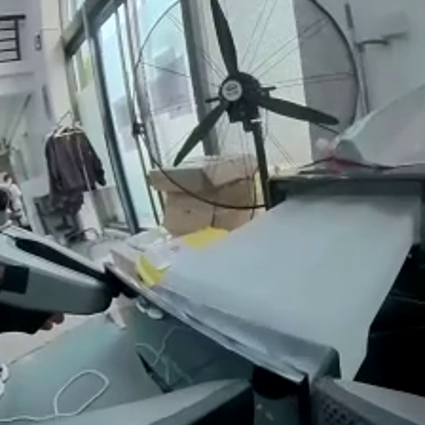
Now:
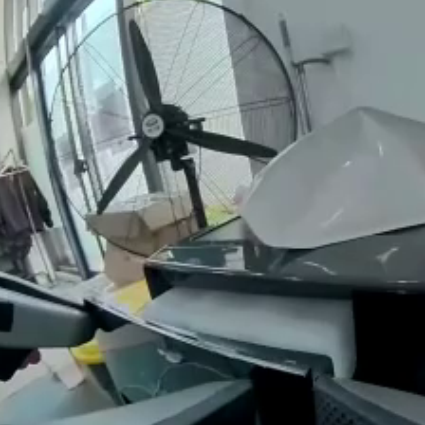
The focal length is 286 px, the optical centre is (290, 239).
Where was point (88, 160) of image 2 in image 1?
[145, 123]
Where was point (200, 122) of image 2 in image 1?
[269, 90]
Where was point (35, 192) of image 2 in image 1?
[90, 152]
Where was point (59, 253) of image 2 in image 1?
[109, 211]
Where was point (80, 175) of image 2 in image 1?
[137, 137]
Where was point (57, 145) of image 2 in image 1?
[113, 108]
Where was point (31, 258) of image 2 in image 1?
[81, 215]
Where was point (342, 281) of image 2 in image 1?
[415, 178]
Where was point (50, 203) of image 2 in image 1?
[104, 164]
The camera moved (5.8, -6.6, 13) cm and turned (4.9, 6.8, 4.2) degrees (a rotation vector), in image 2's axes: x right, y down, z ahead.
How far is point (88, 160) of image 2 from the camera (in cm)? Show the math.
Same point in image 1: (145, 123)
Lens distortion: too large to triangulate
Depth ≈ 191.7 cm
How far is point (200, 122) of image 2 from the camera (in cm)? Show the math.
Same point in image 1: (269, 90)
Lens distortion: too large to triangulate
Depth ≈ 76.8 cm
